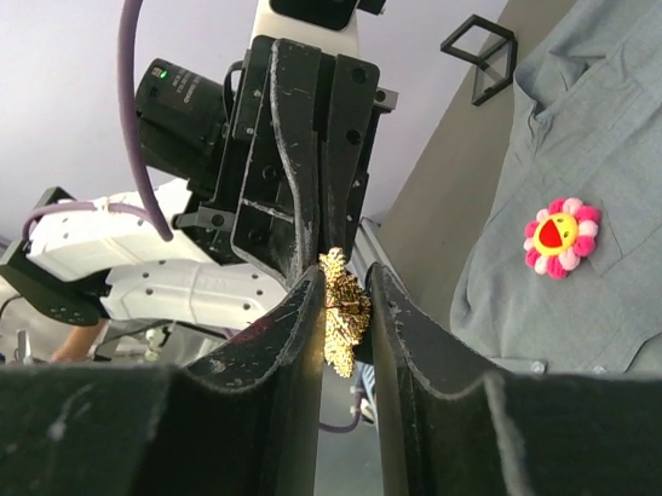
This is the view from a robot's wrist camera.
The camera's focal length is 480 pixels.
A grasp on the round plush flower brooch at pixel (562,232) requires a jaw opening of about 0.069 m.
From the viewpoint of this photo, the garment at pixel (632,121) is 0.389 m away.
